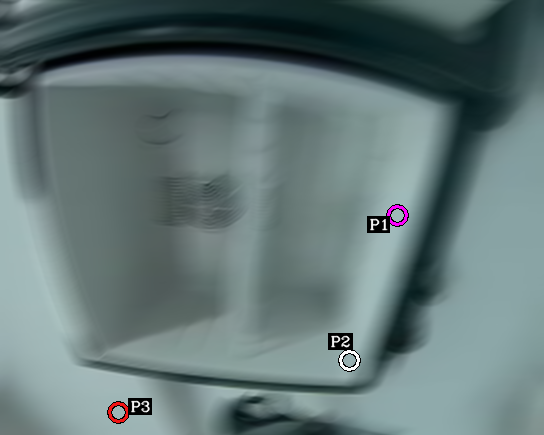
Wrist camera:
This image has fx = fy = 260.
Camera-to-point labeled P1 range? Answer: It's roughly 28.8 centimeters from the lens.
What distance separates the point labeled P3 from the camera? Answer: Close to 114.5 centimeters.
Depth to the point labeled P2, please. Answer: Maybe 35.2 centimeters.
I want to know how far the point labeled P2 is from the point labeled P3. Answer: Estimated: 150.8 centimeters.
